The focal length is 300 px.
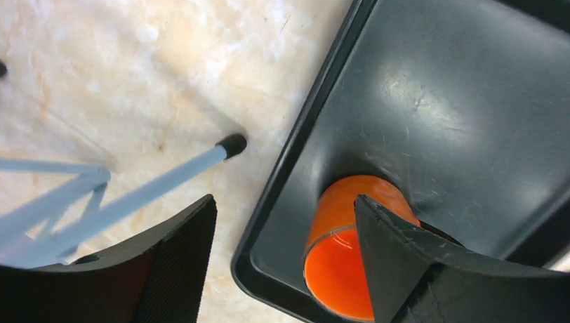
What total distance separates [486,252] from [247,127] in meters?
0.248

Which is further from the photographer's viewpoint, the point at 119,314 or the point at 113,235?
the point at 113,235

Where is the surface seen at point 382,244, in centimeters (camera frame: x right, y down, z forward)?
(3.5, 2.9, 10.7)

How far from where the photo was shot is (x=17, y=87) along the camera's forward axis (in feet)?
1.005

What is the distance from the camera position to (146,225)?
1.129ft

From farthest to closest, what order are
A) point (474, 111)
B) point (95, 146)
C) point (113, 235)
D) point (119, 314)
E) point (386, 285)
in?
point (113, 235)
point (95, 146)
point (474, 111)
point (386, 285)
point (119, 314)

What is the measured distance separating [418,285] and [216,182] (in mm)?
248

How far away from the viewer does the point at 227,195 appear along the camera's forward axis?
1.009 feet

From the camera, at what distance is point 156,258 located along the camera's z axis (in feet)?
0.267

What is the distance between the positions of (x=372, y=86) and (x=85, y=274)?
22.9cm

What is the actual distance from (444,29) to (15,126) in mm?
425

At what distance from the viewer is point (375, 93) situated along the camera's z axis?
0.795 ft

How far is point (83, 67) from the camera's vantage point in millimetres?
283

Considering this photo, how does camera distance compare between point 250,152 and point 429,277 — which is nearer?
point 429,277

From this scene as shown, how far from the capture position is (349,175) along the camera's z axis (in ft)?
0.898

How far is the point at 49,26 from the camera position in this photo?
27.4 cm

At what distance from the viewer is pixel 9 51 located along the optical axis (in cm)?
29.3

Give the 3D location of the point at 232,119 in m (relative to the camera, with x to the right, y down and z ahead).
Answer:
(-0.048, -0.038, 0.275)

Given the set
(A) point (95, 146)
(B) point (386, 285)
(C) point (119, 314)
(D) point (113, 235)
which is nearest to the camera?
(C) point (119, 314)

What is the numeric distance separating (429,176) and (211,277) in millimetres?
263

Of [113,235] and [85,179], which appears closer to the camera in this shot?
[85,179]

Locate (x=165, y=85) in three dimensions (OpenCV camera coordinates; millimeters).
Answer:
(-109, -69, 275)

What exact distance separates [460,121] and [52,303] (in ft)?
0.868
